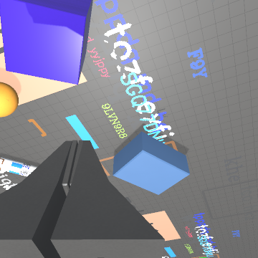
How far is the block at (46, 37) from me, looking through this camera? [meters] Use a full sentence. The block at (46, 37) has a depth from the camera of 0.152 m.
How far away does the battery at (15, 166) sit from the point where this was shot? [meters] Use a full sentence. From where the picture was taken, the battery at (15, 166) is about 0.297 m away.
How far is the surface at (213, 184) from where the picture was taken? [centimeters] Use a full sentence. The z-distance from the camera to the surface at (213, 184) is 34.4 cm.
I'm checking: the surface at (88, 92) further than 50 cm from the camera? no
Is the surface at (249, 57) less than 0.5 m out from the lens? yes
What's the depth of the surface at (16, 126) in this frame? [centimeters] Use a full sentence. The estimated depth of the surface at (16, 126) from the camera is 26.7 cm.
